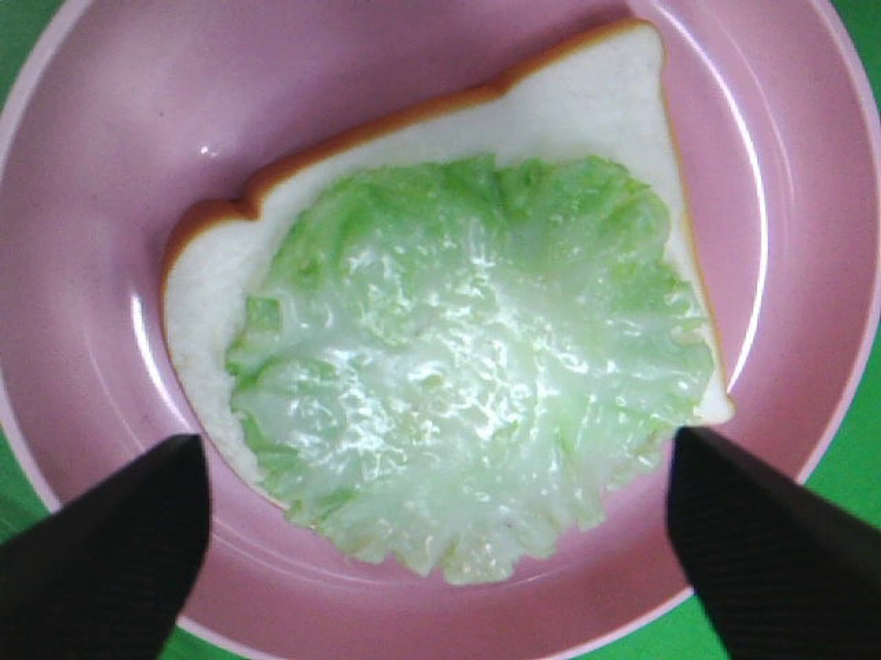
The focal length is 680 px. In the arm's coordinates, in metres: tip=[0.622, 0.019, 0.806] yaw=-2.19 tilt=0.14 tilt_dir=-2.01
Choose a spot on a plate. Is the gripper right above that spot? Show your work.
Plate: at (147, 106)
Spot straight below the gripper: (408, 368)
Error right in the image ≈ -0.055 m
Error up in the image ≈ 0.059 m
Image right, in the arm's axes = (cos(yaw), sin(yaw)) = (cos(-2.19), sin(-2.19)) = (-0.580, -0.814)
Image up, in the arm's axes = (-sin(yaw), cos(yaw)) = (0.814, -0.580)
Move = error right × image right + error up × image up = -0.055 × (-0.580, -0.814) + 0.059 × (0.814, -0.580) = (0.080, 0.011) m
New position = tip + move = (0.622, 0.019) + (0.080, 0.011) = (0.702, 0.030) m
Length of the move = √(0.080² + 0.011²) = 0.081 m
Lined up (within 0.02 m)? 0.081 ≥ 0.02, so no
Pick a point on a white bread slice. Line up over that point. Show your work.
White bread slice: at (588, 96)
Spot straight below the gripper: (408, 368)
Error right in the image ≈ 0.040 m
Error up in the image ≈ 0.063 m
Image right, in the arm's axes = (cos(yaw), sin(yaw)) = (cos(-2.19), sin(-2.19)) = (-0.580, -0.814)
Image up, in the arm's axes = (-sin(yaw), cos(yaw)) = (0.814, -0.580)
Move = error right × image right + error up × image up = 0.040 × (-0.580, -0.814) + 0.063 × (0.814, -0.580) = (0.028, -0.069) m
New position = tip + move = (0.622, 0.019) + (0.028, -0.069) = (0.650, -0.050) m
Length of the move = √(0.028² + (-0.069)²) = 0.074 m
Lined up before moving (within 0.02 m)? 0.074 ≥ 0.02, so no
